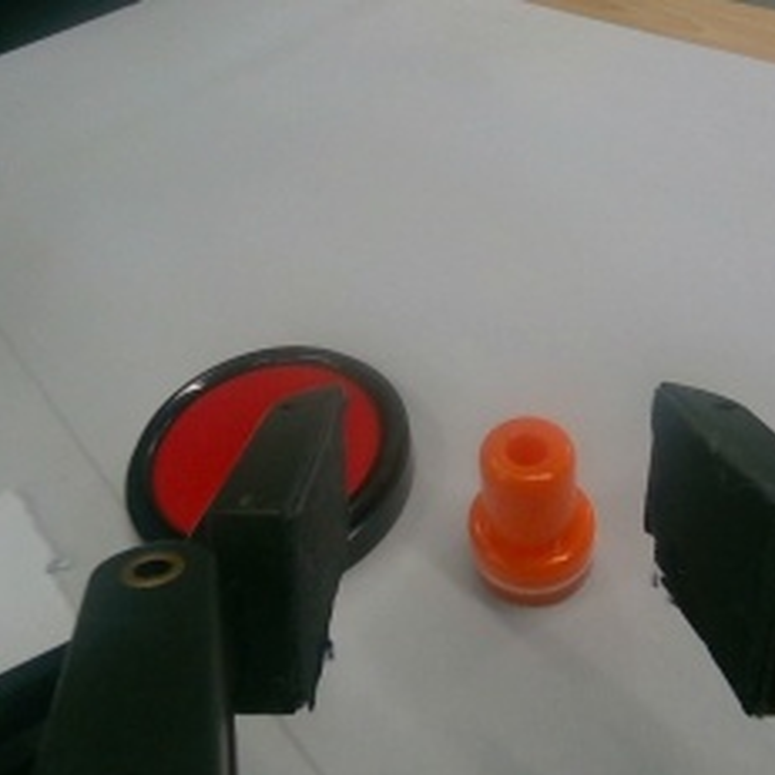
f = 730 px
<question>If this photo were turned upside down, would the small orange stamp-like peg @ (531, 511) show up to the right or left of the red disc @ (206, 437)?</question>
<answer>left</answer>
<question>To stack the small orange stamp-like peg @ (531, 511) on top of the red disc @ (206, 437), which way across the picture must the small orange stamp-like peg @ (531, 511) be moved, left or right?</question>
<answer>left</answer>
